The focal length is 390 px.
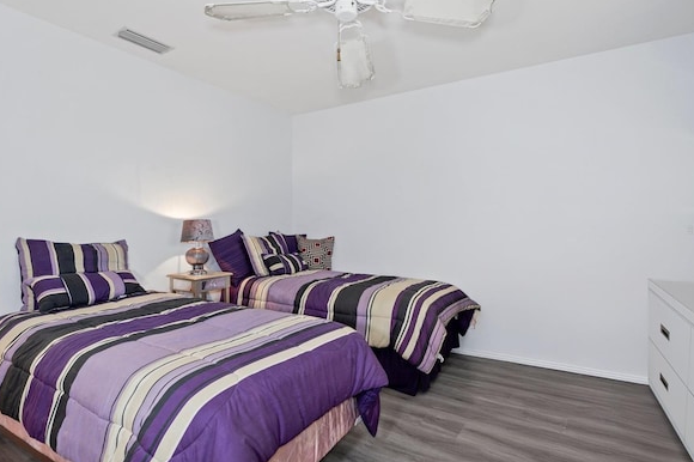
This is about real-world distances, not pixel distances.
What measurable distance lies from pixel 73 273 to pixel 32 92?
1.20m

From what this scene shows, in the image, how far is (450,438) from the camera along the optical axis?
2.17 meters

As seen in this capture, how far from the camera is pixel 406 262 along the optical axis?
393cm

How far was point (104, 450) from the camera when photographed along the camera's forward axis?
133 centimetres

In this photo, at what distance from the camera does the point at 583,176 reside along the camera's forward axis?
3088mm

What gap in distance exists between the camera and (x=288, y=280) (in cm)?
341

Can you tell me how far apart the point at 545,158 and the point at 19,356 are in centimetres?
368

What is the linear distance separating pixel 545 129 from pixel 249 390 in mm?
3092

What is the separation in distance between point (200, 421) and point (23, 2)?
273 cm

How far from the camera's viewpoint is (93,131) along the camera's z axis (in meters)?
2.80

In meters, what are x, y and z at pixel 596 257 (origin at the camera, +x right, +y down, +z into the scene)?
(1.96, 0.21, 3.03)

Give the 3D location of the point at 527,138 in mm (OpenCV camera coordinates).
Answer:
(1546, -796, 3317)

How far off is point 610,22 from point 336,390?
2.88m

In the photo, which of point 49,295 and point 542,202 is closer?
point 49,295

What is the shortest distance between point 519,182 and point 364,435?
2.39 meters

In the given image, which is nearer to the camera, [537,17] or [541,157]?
[537,17]

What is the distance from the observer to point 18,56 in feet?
7.97

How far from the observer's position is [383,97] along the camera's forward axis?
405cm

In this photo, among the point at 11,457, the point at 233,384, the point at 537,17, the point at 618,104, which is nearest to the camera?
the point at 233,384

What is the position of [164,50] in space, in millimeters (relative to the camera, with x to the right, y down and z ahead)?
(-1413, -1395, 2994)

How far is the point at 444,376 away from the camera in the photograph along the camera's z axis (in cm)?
307

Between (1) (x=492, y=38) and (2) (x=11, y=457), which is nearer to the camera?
(2) (x=11, y=457)

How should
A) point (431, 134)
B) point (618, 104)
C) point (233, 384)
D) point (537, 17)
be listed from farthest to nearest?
point (431, 134), point (618, 104), point (537, 17), point (233, 384)
